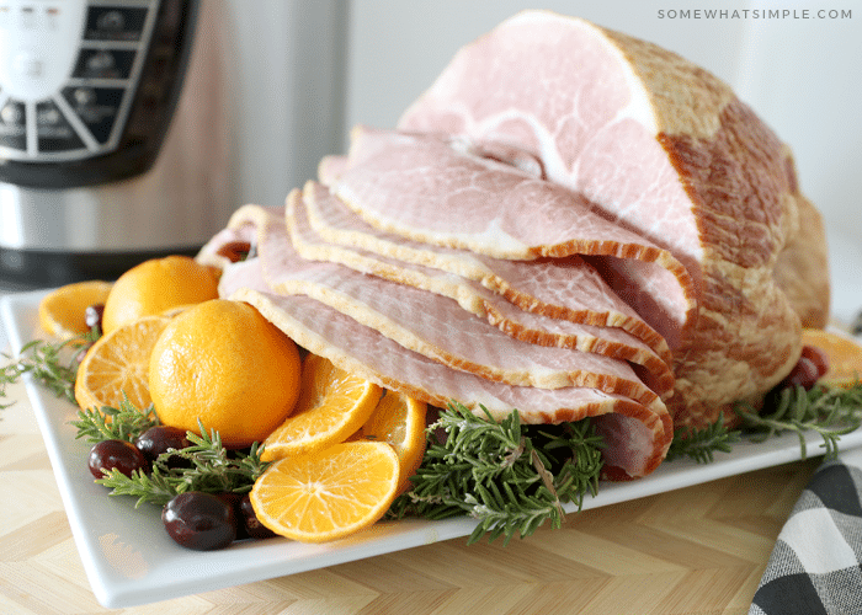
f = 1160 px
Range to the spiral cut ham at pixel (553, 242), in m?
0.519 meters
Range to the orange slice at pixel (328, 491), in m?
0.456 meters
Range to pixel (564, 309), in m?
0.503 meters
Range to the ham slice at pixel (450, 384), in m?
0.490 meters
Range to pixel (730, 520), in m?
0.534 meters
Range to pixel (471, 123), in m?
0.678 meters
